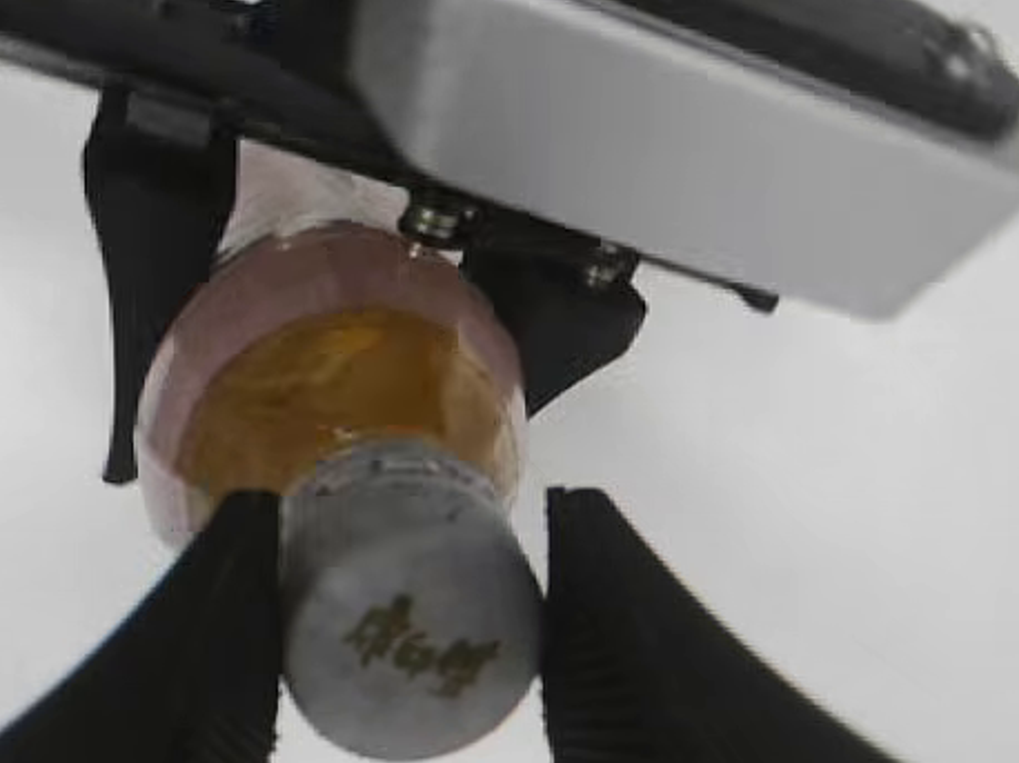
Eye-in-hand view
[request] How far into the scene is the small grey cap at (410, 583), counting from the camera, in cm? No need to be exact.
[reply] approx. 11 cm
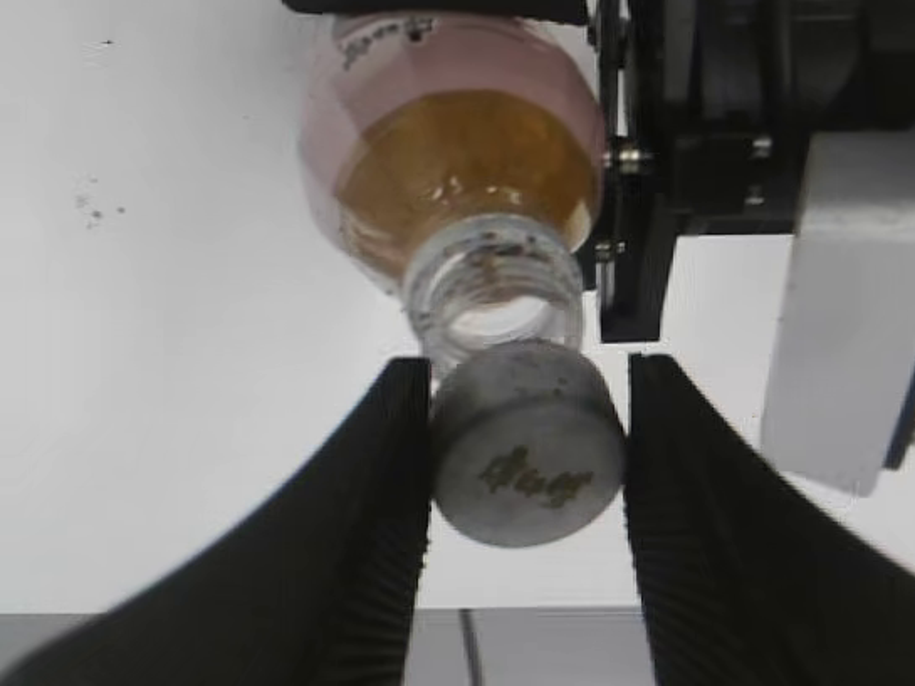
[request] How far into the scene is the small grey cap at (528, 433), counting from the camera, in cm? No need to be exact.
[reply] approx. 11 cm
